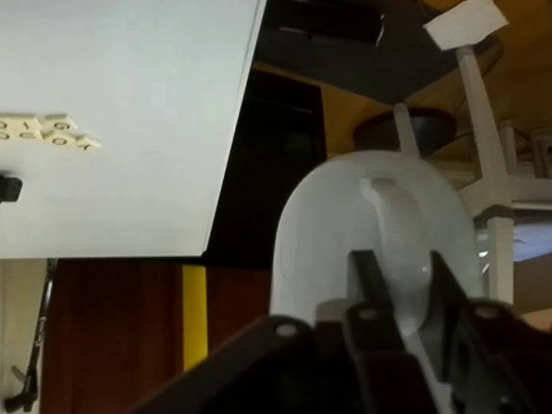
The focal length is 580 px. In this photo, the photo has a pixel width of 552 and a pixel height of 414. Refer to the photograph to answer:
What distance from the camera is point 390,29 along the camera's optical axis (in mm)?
1395

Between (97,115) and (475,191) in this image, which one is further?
(475,191)

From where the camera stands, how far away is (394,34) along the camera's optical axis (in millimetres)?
1417

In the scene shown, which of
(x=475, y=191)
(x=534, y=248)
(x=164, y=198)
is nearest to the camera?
(x=164, y=198)

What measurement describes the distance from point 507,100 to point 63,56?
167.5 centimetres

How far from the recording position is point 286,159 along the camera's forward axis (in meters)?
1.447

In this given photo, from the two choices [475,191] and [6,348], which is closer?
[6,348]

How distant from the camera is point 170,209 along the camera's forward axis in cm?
64.8

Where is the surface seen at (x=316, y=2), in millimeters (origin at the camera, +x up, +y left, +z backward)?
(462, -92, -1305)

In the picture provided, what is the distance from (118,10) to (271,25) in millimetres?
1038

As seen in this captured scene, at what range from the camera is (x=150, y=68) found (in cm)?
37.9

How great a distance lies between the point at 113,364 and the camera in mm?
1415

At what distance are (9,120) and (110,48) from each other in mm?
121

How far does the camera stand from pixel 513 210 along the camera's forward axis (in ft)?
5.004

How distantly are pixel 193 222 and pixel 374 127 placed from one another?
4.468 ft

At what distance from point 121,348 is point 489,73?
124.5 centimetres

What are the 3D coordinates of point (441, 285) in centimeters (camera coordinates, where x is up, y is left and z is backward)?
(-2.0, -4.1, -14.1)

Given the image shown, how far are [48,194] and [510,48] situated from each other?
1324 mm

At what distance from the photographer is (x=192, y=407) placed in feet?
0.313

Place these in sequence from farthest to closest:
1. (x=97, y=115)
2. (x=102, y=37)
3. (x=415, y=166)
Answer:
1. (x=97, y=115)
2. (x=102, y=37)
3. (x=415, y=166)

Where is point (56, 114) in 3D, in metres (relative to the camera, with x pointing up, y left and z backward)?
(0.067, 0.160, -0.427)

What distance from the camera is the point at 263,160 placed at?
55.79 inches

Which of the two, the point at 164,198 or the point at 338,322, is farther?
the point at 164,198
